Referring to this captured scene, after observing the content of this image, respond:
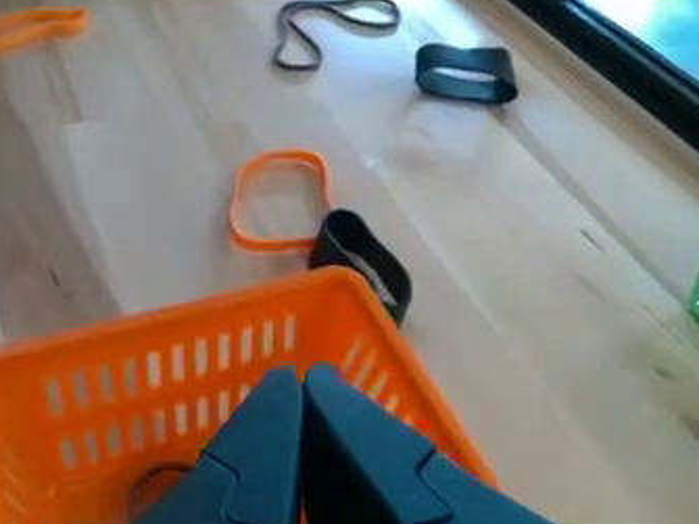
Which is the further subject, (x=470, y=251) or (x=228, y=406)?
(x=470, y=251)

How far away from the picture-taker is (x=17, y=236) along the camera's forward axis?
0.26 m

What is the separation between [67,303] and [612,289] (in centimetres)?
22.5

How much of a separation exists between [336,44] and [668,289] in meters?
0.22

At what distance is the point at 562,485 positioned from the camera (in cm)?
23.6

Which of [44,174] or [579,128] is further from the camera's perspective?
[579,128]

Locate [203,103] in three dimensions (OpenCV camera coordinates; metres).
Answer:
(-0.076, -0.082, 0.345)

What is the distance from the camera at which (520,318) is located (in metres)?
0.28

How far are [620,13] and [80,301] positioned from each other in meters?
2.81

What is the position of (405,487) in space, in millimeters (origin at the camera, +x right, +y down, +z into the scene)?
(5, 22, 67)

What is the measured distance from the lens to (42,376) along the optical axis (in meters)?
0.17

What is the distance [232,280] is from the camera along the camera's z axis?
10.46 inches

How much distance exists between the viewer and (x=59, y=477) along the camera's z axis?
0.618 feet

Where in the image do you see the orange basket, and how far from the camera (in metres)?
(188, 401), 0.200 metres

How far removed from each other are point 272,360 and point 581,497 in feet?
0.37

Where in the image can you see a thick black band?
(368,262)

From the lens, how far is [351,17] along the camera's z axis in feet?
1.44

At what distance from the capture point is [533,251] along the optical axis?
0.31m
